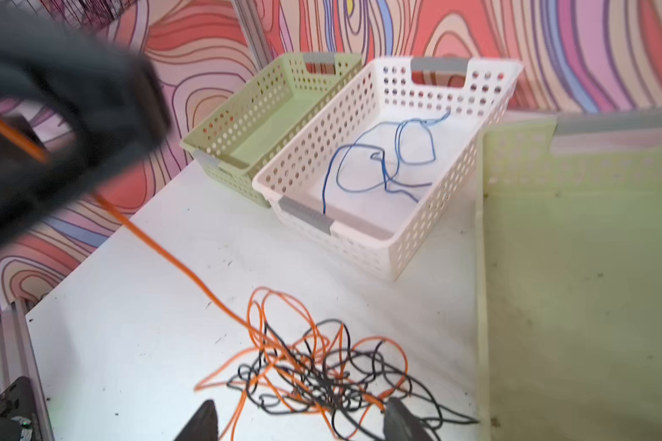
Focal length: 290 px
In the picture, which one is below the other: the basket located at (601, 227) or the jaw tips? the jaw tips
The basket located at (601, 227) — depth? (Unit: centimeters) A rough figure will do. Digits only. 28
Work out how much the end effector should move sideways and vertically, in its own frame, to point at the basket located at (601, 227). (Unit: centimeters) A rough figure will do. right by 30 / down by 2
